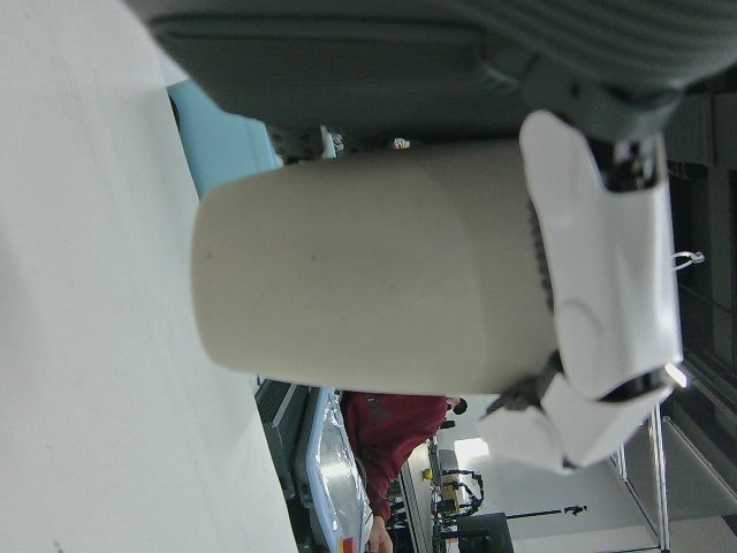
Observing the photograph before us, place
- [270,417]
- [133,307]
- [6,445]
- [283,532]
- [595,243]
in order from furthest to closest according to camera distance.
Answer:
[270,417]
[283,532]
[133,307]
[6,445]
[595,243]

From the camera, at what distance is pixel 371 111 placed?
10.1 centimetres

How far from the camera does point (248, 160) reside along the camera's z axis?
21.97 inches

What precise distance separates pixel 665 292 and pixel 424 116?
5.2 centimetres

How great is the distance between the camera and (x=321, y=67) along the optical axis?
0.090 m

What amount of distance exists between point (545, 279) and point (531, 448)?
0.114 ft

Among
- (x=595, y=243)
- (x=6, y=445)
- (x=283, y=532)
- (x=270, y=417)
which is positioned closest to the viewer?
(x=595, y=243)

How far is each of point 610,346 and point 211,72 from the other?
3.27 inches

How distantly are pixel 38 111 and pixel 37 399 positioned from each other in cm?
18.6

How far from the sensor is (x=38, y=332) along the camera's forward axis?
0.315 metres

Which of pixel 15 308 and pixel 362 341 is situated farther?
pixel 15 308

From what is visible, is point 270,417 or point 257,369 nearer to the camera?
point 257,369

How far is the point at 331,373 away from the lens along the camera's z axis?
4.86 inches

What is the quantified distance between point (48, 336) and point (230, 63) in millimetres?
295

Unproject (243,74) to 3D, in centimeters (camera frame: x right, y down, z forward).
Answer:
(-2.3, -3.6, 9.5)

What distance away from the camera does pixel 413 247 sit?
0.109 m

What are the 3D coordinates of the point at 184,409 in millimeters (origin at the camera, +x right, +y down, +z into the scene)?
(-161, 117, 461)

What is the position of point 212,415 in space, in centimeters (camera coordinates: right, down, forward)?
(-15.1, 13.5, 50.9)

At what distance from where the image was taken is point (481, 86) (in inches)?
3.49

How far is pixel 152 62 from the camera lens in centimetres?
51.8

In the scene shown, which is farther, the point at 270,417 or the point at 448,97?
the point at 270,417

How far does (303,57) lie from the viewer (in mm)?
88

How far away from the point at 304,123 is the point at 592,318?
0.217ft
